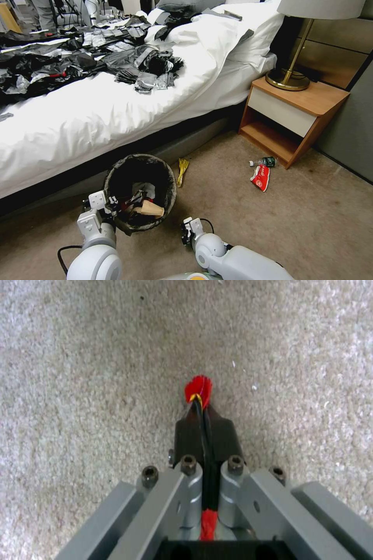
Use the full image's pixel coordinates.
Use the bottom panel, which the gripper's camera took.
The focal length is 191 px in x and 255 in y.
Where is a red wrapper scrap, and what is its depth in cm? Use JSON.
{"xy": [198, 390], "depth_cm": 12.6}
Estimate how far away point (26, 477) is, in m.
0.137
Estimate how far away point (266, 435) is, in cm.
12.7
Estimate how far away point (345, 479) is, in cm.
12.2
